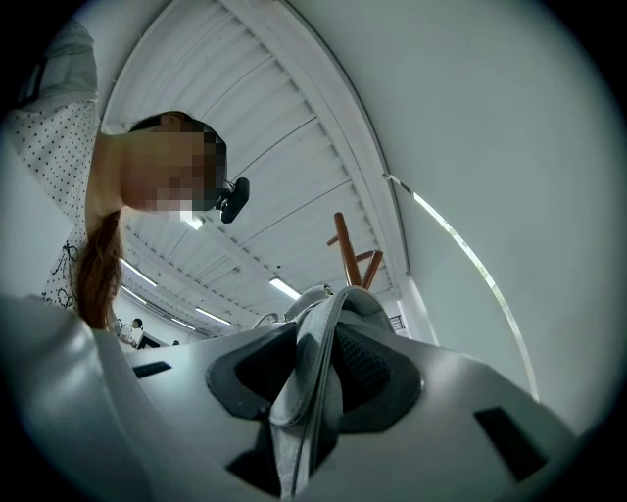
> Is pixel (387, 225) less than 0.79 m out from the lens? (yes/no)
no
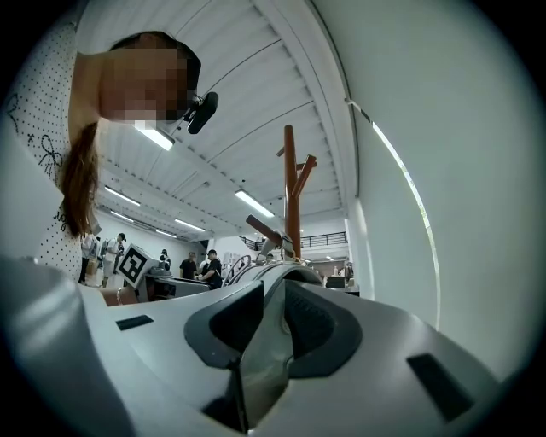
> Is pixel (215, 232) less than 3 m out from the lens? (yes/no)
no
